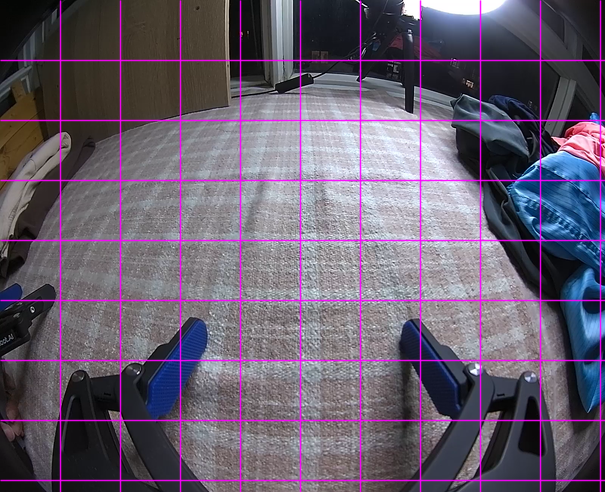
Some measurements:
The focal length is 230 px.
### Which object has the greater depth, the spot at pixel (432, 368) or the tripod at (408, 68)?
tripod at (408, 68)

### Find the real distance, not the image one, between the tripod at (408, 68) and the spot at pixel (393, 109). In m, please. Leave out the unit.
0.087

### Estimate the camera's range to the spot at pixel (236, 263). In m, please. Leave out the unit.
0.140

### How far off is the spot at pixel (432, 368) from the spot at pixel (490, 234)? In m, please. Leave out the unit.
0.152

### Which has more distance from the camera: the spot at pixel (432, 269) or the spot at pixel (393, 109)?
spot at pixel (393, 109)

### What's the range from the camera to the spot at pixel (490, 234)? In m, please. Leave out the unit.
0.155

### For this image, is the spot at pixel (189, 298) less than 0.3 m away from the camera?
yes

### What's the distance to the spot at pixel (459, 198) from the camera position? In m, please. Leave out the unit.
0.182

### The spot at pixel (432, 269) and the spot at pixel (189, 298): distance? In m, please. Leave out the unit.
0.154

